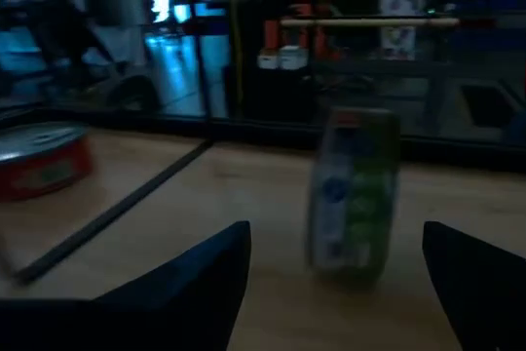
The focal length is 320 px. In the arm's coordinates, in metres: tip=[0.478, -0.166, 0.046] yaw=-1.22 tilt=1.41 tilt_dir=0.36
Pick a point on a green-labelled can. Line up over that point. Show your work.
Green-labelled can: at (351, 195)
Spot straight below the gripper: (341, 334)
Offset right in the picture ≈ 0.006 m
Offset up in the picture ≈ 0.017 m
Picture right, in the arm's axes = (cos(yaw), sin(yaw)) = (cos(-1.22), sin(-1.22)) = (0.344, -0.939)
Picture up, in the arm's axes = (-sin(yaw), cos(yaw)) = (0.939, 0.344)
Move = offset right * picture right + offset up * picture up = 0.006 * (0.344, -0.939) + 0.017 * (0.939, 0.344) = (0.018, 0.000) m
Target = tip + move = (0.478, -0.166) + (0.018, 0.000) = (0.496, -0.166) m
Length of the move = sqrt(0.018^2 + 0.000^2) = 0.018 m
Lined up already (within 0.02 m)? 0.018 < 0.02, so yes
